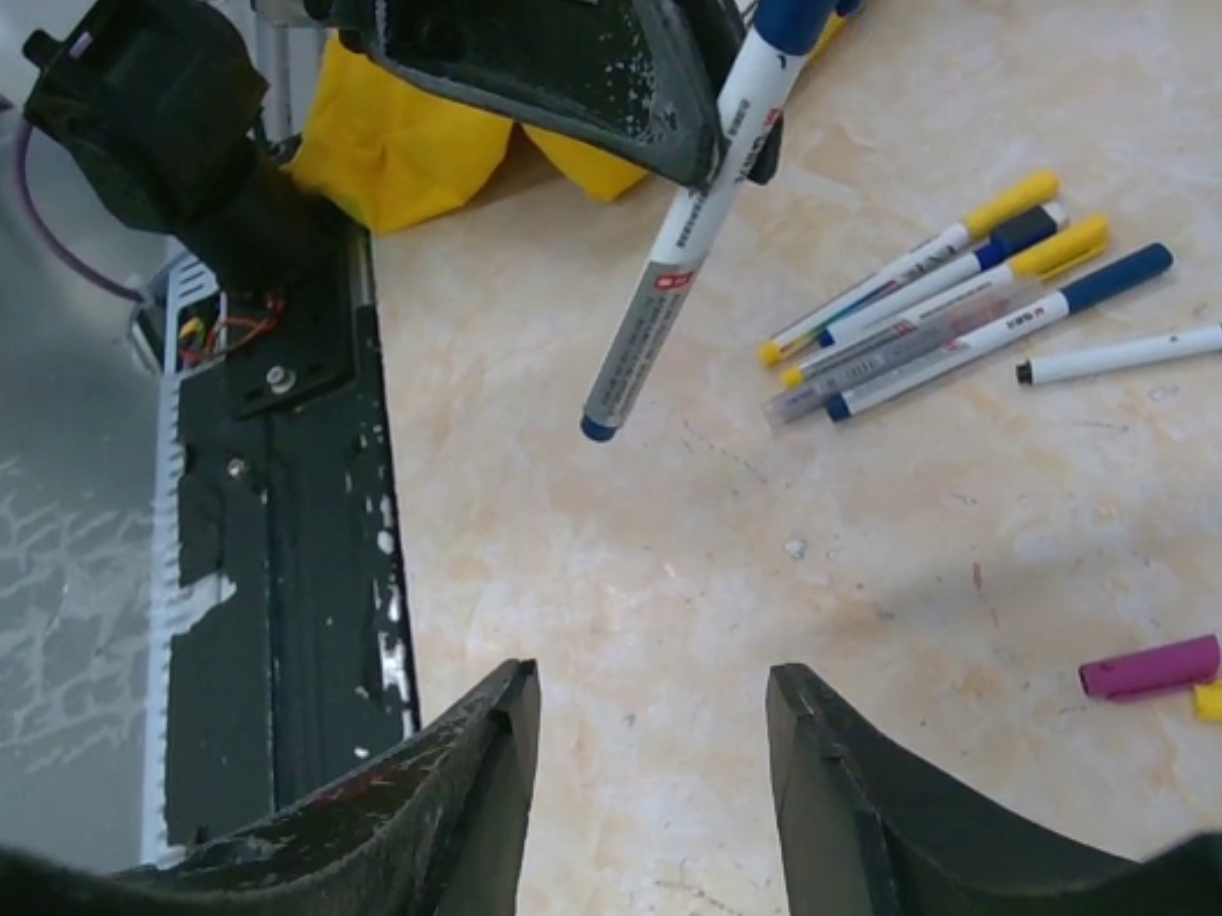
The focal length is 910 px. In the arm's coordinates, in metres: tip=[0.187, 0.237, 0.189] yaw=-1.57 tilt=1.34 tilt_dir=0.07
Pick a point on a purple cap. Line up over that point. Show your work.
Purple cap: at (1172, 666)
Going straight down, the gripper lands at: (804, 845)
Offset right in the picture ≈ 0.120 m
Offset up in the picture ≈ 0.047 m
Picture right, in the arm's axes = (cos(yaw), sin(yaw)) = (cos(-1.57), sin(-1.57)) = (0.001, -1.000)
Picture up, in the arm's axes = (-sin(yaw), cos(yaw)) = (1.000, 0.001)
Move = offset right × picture right + offset up × picture up = 0.120 × (0.001, -1.000) + 0.047 × (1.000, 0.001) = (0.047, -0.120) m
Target = tip + move = (0.187, 0.237) + (0.047, -0.120) = (0.234, 0.117) m
Distance to move = √(0.047² + (-0.120)²) = 0.129 m
Already lined up (within 0.02 m)? 0.129 ≥ 0.02, so no
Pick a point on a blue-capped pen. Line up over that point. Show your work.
Blue-capped pen: at (1151, 260)
Going straight down, the gripper lands at: (804, 845)
Offset right in the picture ≈ 0.147 m
Offset up in the picture ≈ 0.206 m
Picture right, in the arm's axes = (cos(yaw), sin(yaw)) = (cos(-1.57), sin(-1.57)) = (0.001, -1.000)
Picture up, in the arm's axes = (-sin(yaw), cos(yaw)) = (1.000, 0.001)
Move = offset right × picture right + offset up × picture up = 0.147 × (0.001, -1.000) + 0.206 × (1.000, 0.001) = (0.206, -0.147) m
Target = tip + move = (0.187, 0.237) + (0.206, -0.147) = (0.393, 0.090) m
Distance to move = √(0.206² + (-0.147)²) = 0.253 m
Already lined up (within 0.02 m)? 0.253 ≥ 0.02, so no
